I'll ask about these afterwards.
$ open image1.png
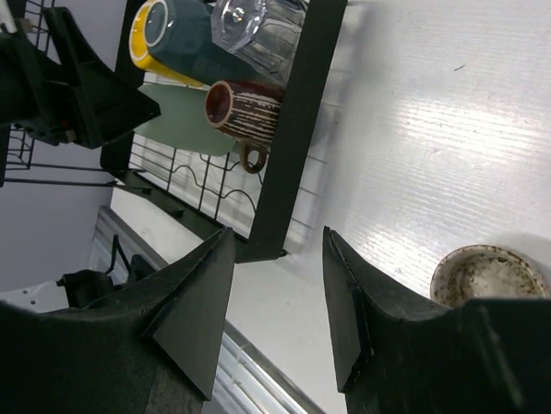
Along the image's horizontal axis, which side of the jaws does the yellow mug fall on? Left
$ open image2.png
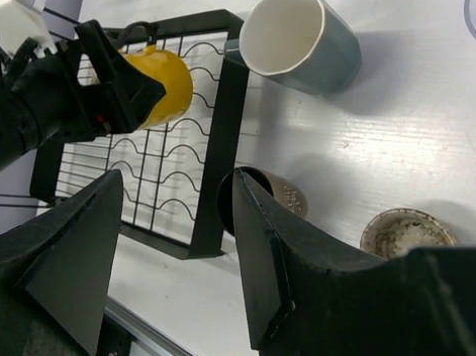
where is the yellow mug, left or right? Left
